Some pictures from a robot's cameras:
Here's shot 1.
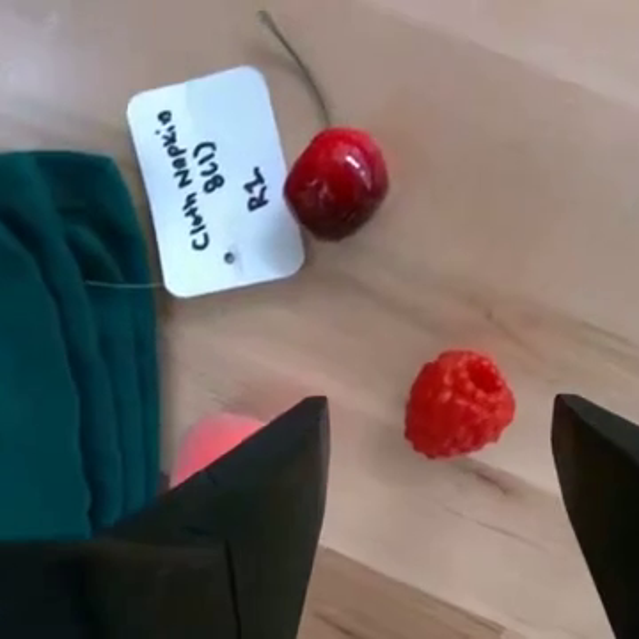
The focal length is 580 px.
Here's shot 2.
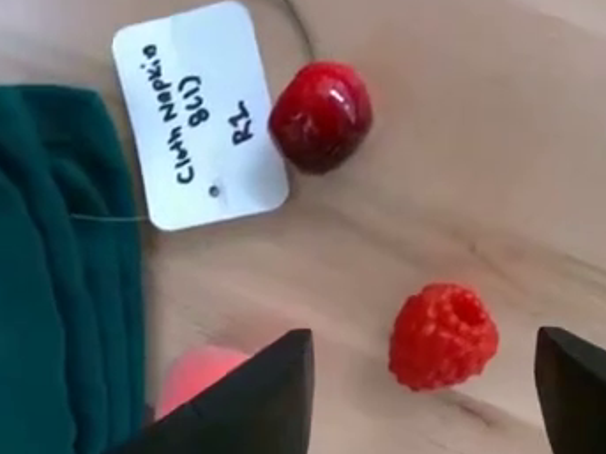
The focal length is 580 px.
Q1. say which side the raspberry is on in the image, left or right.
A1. right

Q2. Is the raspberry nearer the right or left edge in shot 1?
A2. right

